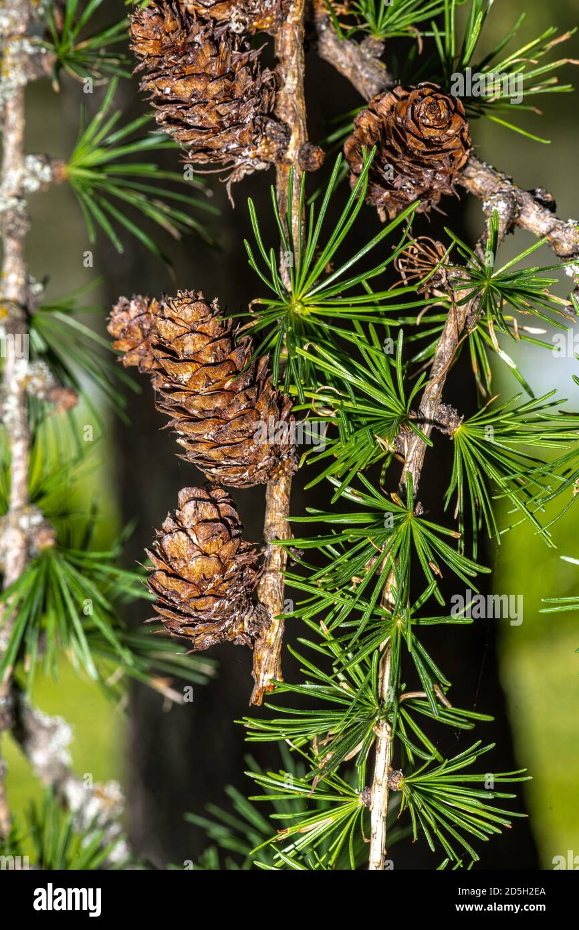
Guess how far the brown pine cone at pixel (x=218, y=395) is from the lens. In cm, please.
Approximately 16cm

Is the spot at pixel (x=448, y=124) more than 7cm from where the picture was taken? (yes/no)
Yes

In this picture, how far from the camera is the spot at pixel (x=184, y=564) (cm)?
Approximately 16cm

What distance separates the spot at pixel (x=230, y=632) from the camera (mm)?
Approximately 167mm

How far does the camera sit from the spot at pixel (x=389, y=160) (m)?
Approximately 0.17m

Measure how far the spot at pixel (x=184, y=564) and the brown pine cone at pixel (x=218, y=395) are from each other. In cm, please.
Approximately 3cm

